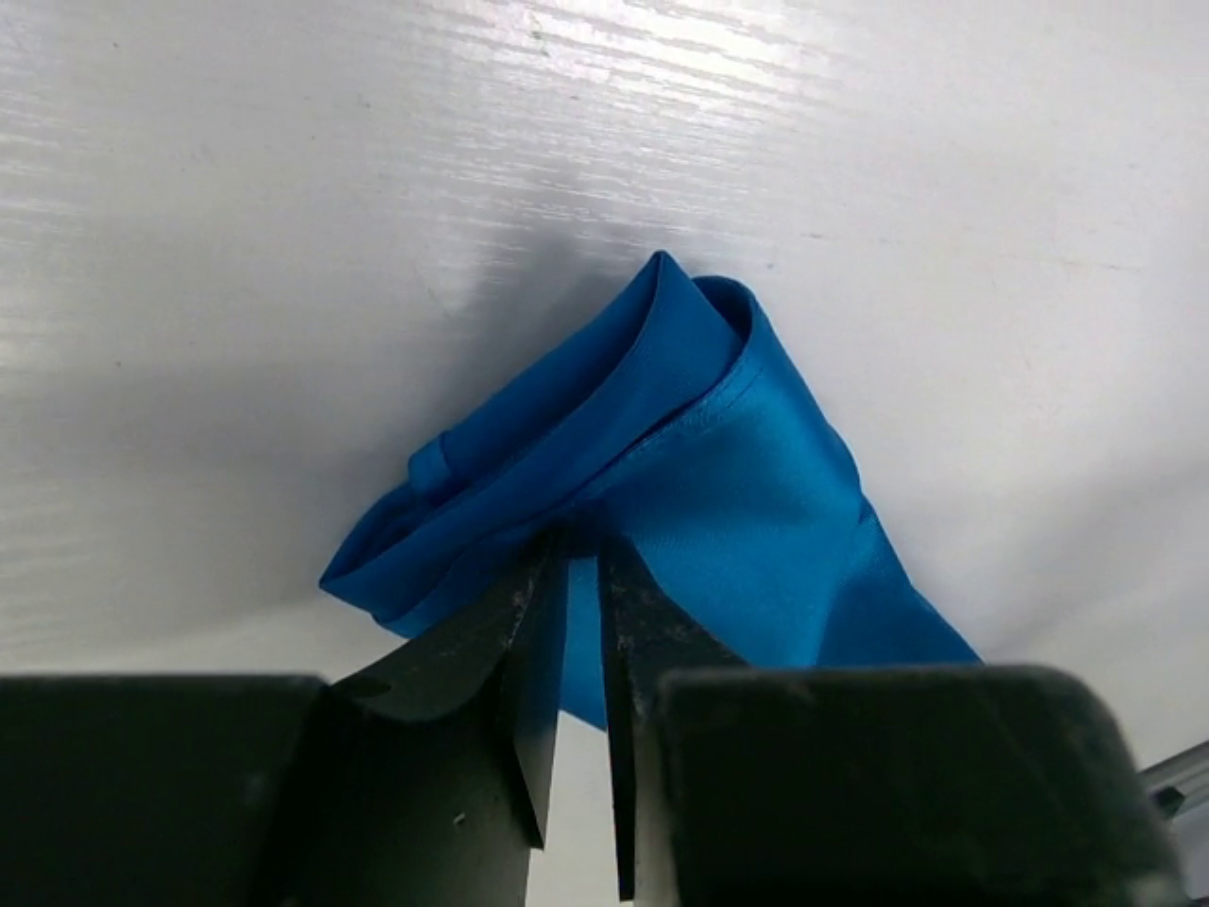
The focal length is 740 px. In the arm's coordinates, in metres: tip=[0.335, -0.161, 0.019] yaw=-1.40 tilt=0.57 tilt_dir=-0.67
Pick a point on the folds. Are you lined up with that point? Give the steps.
Folds: at (624, 407)
Spot straight below the gripper: (580, 544)
Offset right in the image ~ 0.005 m
Offset up in the image ~ 0.034 m
Image right, in the arm's axes = (cos(yaw), sin(yaw)) = (cos(-1.40), sin(-1.40)) = (0.170, -0.985)
Image up, in the arm's axes = (-sin(yaw), cos(yaw)) = (0.985, 0.170)
Move = offset right * image right + offset up * image up = 0.005 * (0.170, -0.985) + 0.034 * (0.985, 0.170) = (0.034, 0.001) m
Target = tip + move = (0.335, -0.161) + (0.034, 0.001) = (0.369, -0.160) m
Length of the move = sqrt(0.034**2 + 0.001**2) = 0.034 m
Lined up (within 0.02 m)? 0.034 >= 0.02, so no
